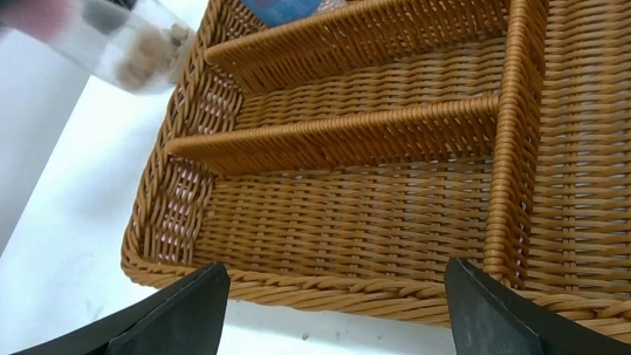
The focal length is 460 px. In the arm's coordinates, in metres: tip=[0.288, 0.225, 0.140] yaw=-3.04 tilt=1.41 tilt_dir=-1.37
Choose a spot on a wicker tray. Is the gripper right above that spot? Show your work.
Wicker tray: at (628, 230)
Spot straight below the gripper: (415, 314)
Gap right in the image ≈ 0.085 m
Gap up in the image ≈ 0.037 m
Image right, in the arm's axes = (cos(yaw), sin(yaw)) = (cos(-3.04), sin(-3.04)) = (-0.995, -0.101)
Image up, in the arm's axes = (-sin(yaw), cos(yaw)) = (0.101, -0.995)
Move = gap right · image right + gap up · image up = 0.085 · (-0.995, -0.101) + 0.037 · (0.101, -0.995) = (-0.081, -0.045) m
Goal = tip + move = (0.288, 0.225) + (-0.081, -0.045) = (0.207, 0.180) m
Distance to move = √((-0.081)² + (-0.045)²) = 0.093 m
Lined up (within 0.02 m)? 0.093 ≥ 0.02, so no
